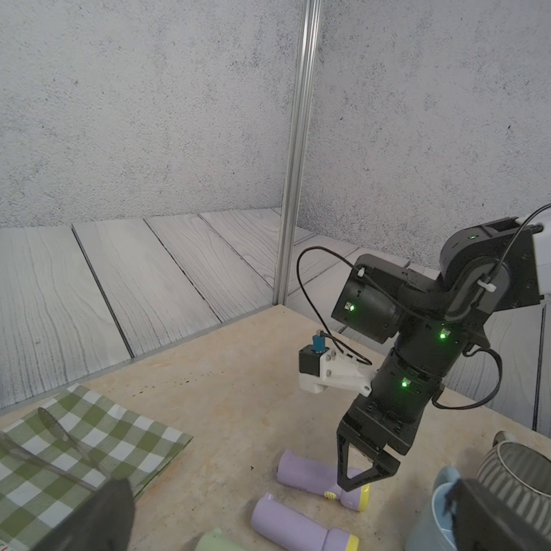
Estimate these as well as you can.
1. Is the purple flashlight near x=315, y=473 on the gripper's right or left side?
Right.
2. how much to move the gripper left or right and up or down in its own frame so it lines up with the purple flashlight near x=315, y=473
Right: 44 millimeters; down: 309 millimeters.
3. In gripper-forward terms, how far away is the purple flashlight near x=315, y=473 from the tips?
~239 millimeters.
